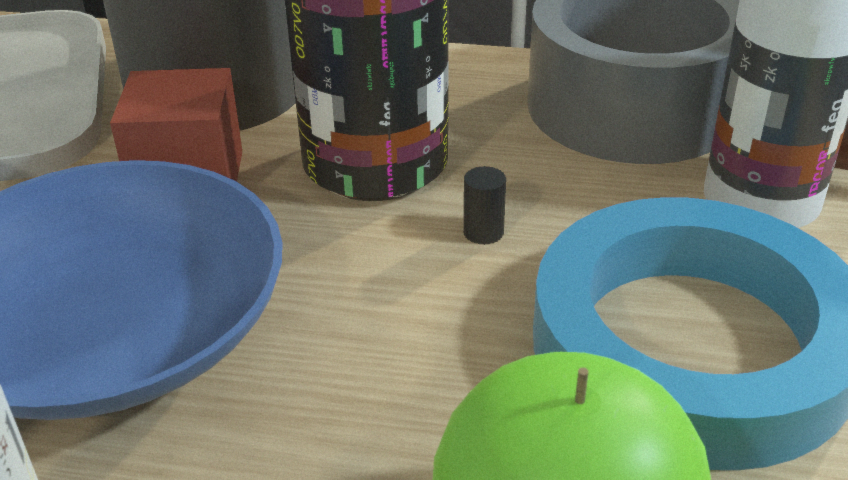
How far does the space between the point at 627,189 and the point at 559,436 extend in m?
0.212

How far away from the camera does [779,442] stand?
305mm

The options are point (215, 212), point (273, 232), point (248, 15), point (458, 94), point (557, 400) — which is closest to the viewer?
point (557, 400)

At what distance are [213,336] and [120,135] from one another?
0.334 ft

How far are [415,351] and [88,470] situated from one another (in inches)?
4.50

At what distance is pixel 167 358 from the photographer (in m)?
0.347

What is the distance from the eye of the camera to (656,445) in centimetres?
23.8

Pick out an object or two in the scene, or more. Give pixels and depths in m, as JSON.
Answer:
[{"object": "bowl", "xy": [126, 283], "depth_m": 0.379}]

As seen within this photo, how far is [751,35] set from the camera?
36.7 cm

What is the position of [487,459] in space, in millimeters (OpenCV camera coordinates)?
(15, 53, 241)

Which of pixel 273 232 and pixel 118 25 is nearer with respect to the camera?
pixel 273 232

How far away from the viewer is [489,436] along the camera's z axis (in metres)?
0.243

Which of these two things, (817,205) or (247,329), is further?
(817,205)

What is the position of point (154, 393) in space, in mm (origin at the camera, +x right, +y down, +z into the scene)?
(-82, 47, 306)

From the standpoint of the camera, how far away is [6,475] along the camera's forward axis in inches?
8.03

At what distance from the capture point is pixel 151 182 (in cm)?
39.6

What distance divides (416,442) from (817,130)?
7.57 inches

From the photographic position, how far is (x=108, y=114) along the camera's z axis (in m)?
0.485
